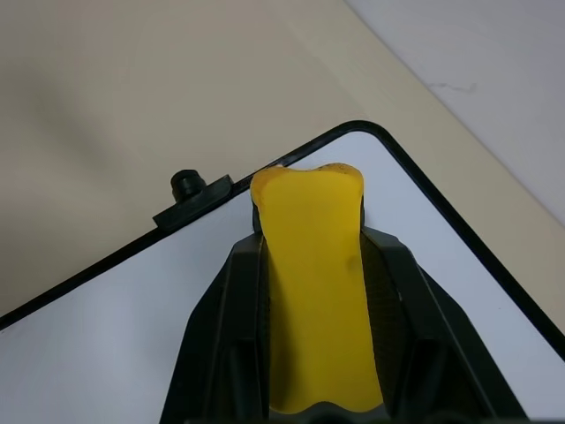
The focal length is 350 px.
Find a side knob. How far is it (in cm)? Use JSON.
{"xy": [184, 185], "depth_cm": 13.2}
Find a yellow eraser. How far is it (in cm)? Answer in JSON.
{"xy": [312, 265], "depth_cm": 9.4}
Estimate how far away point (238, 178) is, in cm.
16.2
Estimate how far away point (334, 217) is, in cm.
9.9
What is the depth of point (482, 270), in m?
0.12
